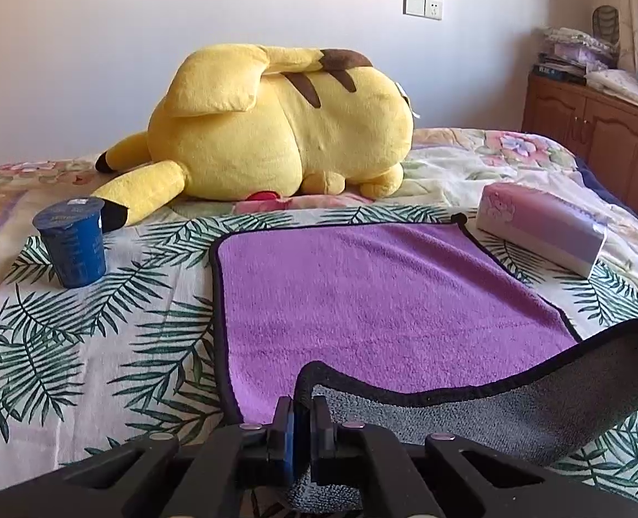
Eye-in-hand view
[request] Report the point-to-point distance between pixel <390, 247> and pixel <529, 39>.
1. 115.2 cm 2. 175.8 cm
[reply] 2. 175.8 cm
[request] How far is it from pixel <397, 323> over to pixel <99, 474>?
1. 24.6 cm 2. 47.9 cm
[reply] 1. 24.6 cm
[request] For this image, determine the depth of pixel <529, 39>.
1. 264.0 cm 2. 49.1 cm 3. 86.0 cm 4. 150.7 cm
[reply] 4. 150.7 cm
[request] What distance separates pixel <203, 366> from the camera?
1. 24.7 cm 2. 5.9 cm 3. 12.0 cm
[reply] 1. 24.7 cm
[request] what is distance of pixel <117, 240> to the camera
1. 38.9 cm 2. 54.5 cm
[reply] 1. 38.9 cm
